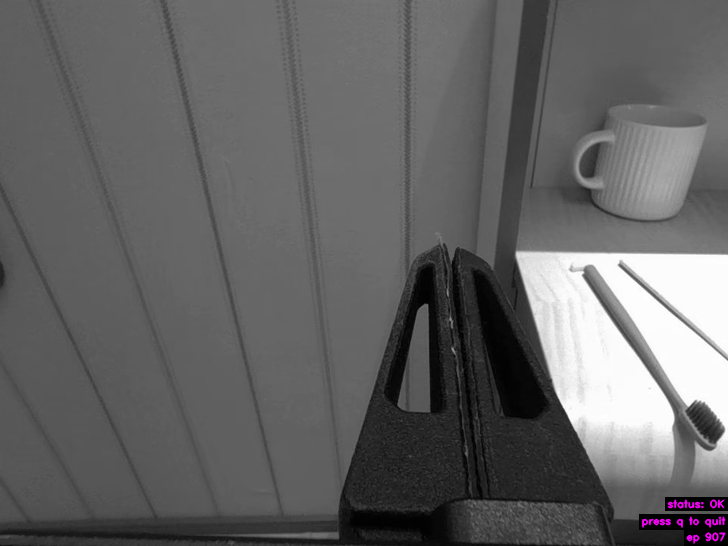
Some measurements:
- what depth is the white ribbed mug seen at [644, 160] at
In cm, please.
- 46.4 cm
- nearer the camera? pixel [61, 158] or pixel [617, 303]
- Pixel [617, 303]
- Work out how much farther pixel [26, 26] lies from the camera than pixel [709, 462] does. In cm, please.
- 23.4 cm
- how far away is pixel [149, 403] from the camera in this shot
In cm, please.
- 81.9 cm
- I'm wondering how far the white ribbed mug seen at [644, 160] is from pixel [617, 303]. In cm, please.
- 17.7 cm
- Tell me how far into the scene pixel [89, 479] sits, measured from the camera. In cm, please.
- 93.2 cm
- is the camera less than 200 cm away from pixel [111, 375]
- Yep
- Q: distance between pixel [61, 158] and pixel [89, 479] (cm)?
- 62.6 cm
